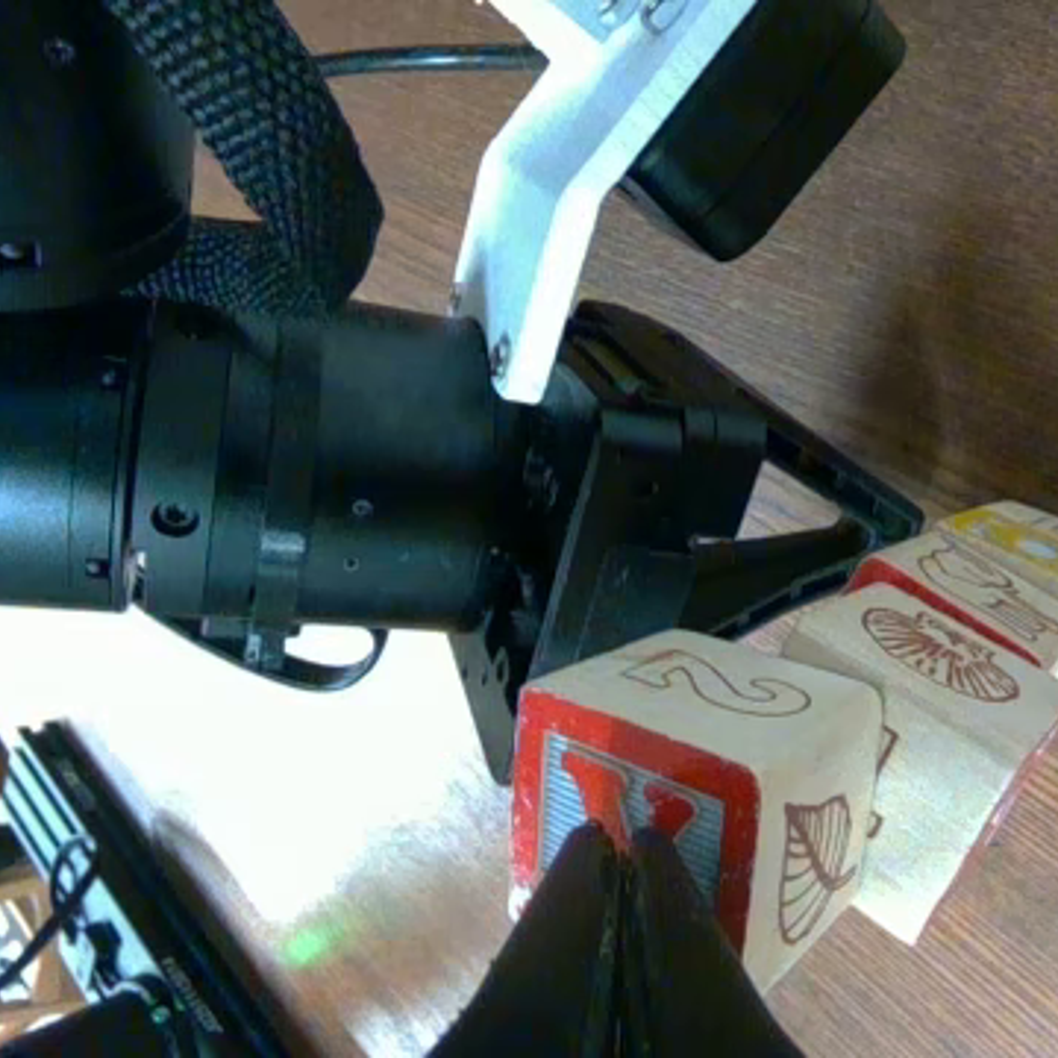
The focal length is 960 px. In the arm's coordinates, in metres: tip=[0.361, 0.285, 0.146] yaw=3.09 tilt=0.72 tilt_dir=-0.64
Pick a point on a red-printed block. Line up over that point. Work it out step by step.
Red-printed block: pixel (689, 736)
Spot straight below the gripper: (1017, 651)
Offset right in the image ≈ 0.007 m (measured parallel to the ground, though from here the point appears left of the landing spot)
Offset up in the image ≈ 0.014 m (measured parallel to the ground, though from here the point appears below the landing spot)
Image right, in the arm's axes = (cos(yaw), sin(yaw)) = (cos(3.09), sin(3.09)) = (-0.999, 0.052)
Image up, in the arm's axes = (-sin(yaw), cos(yaw)) = (-0.052, -0.999)
Move = offset right × image right + offset up × image up = 0.007 × (-0.999, 0.052) + 0.014 × (-0.052, -0.999) = (-0.008, -0.014) m
Target = tip + move = (0.361, 0.285) + (-0.008, -0.014) = (0.353, 0.271) m
Length of the move = √((-0.008)² + (-0.014)²) = 0.016 m
Lined up before moving (within 0.02 m)? 0.016 < 0.02, so yes
